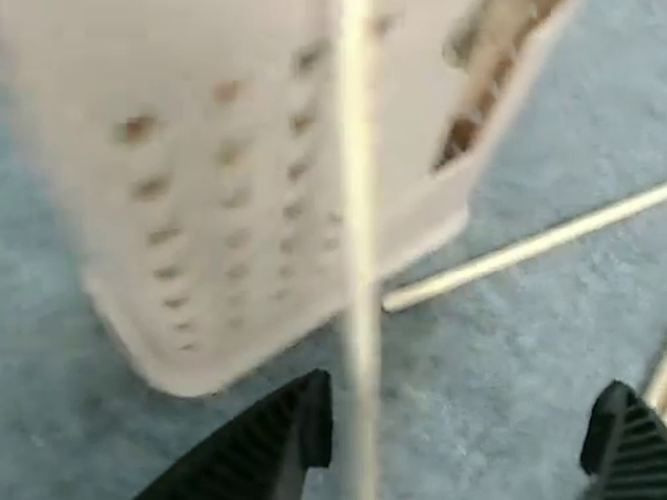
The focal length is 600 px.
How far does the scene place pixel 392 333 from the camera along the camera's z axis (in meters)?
0.21

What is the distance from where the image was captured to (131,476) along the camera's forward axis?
179 mm

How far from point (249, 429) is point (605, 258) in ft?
0.61

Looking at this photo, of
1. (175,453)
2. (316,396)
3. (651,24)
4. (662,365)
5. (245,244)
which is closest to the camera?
(316,396)

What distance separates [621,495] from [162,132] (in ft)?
0.29

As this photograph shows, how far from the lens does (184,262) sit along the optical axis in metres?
0.13

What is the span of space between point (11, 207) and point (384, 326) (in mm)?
139

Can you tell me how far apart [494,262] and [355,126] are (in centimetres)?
11.8

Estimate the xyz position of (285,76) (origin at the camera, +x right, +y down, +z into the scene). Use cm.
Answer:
(-0.8, -2.9, 10.3)

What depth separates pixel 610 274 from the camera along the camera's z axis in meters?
0.24

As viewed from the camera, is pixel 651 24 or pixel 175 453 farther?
pixel 651 24

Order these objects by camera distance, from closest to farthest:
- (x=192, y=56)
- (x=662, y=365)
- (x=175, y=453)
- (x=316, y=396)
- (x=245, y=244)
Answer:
(x=192, y=56) → (x=316, y=396) → (x=245, y=244) → (x=175, y=453) → (x=662, y=365)

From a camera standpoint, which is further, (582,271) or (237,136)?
(582,271)

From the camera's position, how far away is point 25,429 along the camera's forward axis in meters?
0.18

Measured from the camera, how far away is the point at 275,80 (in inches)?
4.04

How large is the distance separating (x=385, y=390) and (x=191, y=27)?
0.14 metres

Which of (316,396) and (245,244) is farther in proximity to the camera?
(245,244)

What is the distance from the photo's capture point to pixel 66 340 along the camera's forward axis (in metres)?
0.20

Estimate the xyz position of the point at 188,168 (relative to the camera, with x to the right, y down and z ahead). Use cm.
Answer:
(-2.5, -1.4, 10.7)

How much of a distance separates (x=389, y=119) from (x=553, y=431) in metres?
0.13

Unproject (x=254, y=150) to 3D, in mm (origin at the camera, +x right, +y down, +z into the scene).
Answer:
(-15, -19, 114)

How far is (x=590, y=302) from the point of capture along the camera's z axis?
0.747 feet

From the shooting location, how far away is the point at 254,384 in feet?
0.64
